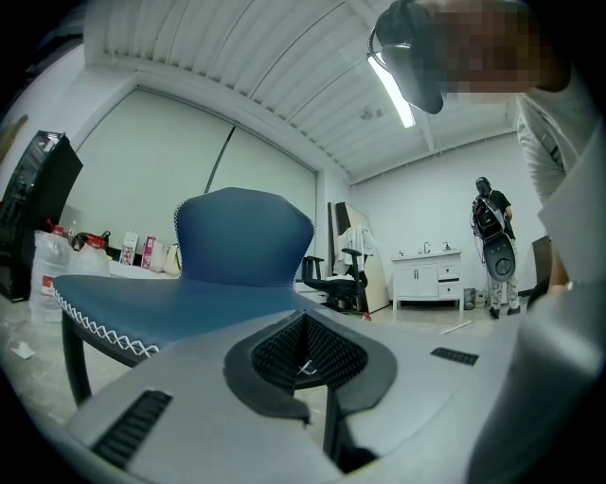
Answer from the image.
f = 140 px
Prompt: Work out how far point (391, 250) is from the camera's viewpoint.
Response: 98.1 inches

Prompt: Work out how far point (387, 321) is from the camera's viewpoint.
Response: 51.5 inches

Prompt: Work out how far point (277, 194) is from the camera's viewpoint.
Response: 82.6 inches

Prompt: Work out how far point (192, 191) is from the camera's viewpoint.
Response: 51.4 inches

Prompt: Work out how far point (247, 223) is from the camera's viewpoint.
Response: 18.4 inches

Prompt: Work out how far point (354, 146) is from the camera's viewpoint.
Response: 96.1 inches

